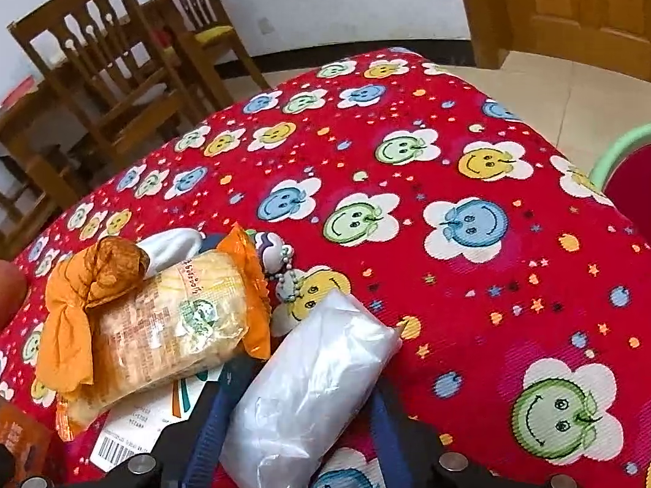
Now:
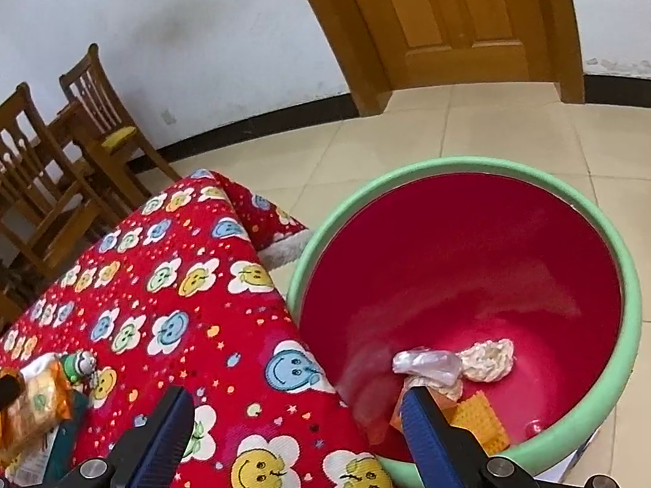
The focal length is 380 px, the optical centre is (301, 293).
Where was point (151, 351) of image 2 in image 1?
[434, 250]
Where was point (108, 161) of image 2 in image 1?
[199, 55]
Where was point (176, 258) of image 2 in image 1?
[425, 128]
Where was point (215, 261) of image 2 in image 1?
[515, 145]
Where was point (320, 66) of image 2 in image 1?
[447, 2]
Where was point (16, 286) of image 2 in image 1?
[73, 171]
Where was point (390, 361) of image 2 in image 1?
hidden
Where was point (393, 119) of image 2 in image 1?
[510, 78]
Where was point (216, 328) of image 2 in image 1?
[570, 240]
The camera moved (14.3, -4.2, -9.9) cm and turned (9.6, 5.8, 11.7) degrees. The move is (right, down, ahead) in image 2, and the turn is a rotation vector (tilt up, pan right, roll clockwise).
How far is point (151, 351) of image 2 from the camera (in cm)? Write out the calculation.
In image 1: (434, 250)
Lens distortion: too large to triangulate
Estimated depth ~ 25.1 cm
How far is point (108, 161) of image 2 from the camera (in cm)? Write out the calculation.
In image 1: (199, 55)
Lens distortion: too large to triangulate
Estimated depth ~ 134.7 cm
